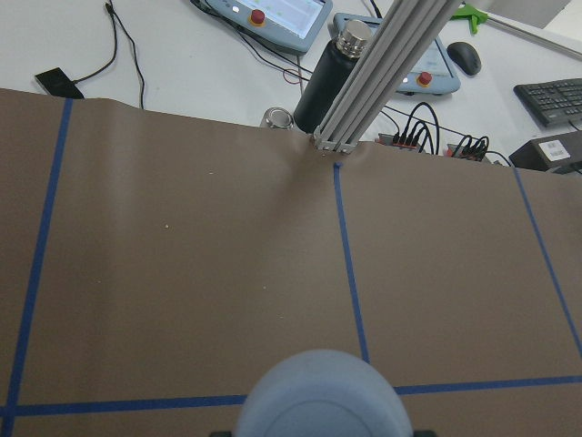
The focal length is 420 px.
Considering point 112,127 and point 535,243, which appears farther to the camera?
point 535,243

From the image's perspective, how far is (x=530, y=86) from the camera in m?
1.172

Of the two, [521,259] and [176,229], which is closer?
[176,229]

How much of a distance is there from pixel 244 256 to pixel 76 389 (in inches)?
9.51

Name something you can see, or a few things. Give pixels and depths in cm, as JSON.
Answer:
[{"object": "black bottle", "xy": [331, 78], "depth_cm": 73.2}, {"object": "aluminium post", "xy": [381, 72], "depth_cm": 55.2}]

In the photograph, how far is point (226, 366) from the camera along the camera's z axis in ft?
1.632

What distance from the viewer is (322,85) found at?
749mm

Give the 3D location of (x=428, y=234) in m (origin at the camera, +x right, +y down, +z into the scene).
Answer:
(0.224, 0.023, 0.687)

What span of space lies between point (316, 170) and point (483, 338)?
0.357m

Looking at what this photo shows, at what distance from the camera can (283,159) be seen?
66.1 cm

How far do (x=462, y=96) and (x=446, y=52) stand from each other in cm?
12.5

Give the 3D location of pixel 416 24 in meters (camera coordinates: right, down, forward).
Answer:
(0.145, -0.227, 0.487)

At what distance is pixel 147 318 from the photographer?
0.494 m

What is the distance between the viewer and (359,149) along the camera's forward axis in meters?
0.721

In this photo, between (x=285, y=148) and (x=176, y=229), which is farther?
(x=285, y=148)

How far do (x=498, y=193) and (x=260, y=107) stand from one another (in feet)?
1.580

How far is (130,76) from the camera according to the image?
767 millimetres

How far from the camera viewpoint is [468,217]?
2.409ft
